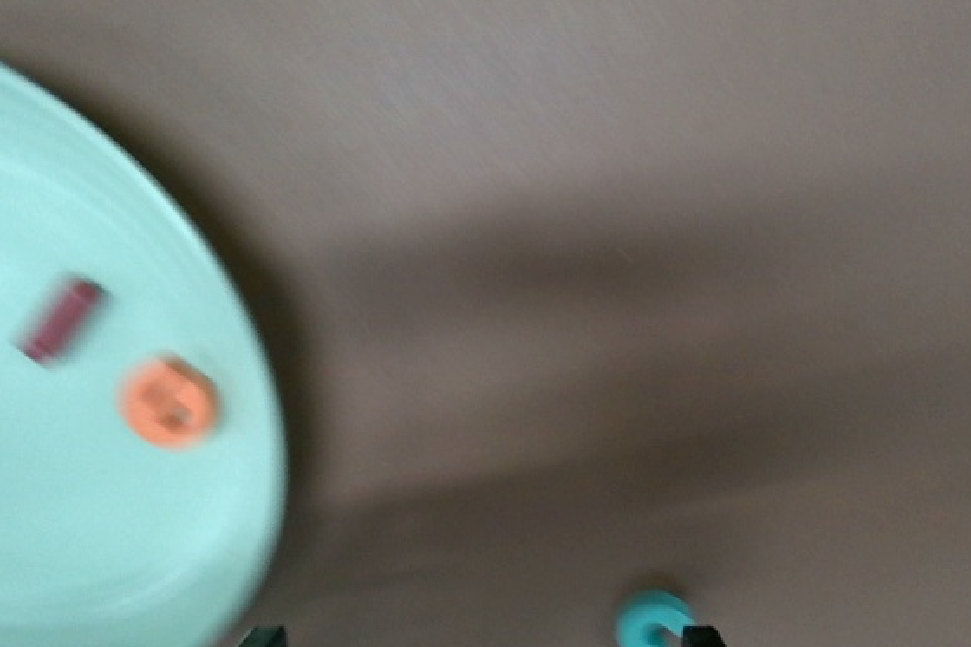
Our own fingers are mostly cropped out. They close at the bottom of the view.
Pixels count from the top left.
Looking down from my wrist, is the pale green plate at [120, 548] off to my left? Yes or no?
Yes

Vertical offset of the pale green plate w.r.t. gripper axis, gripper frame. Use inches. Use a full sentence.
Seen from the wrist camera, the pale green plate sits off the gripper axis vertically, at 0.3 inches up.

how far is the pale green plate in front of gripper along the direction its pointing
Use inches. Use a full sentence.
Looking down the gripper's axis, the fingertips are behind the pale green plate by 1.9 inches.

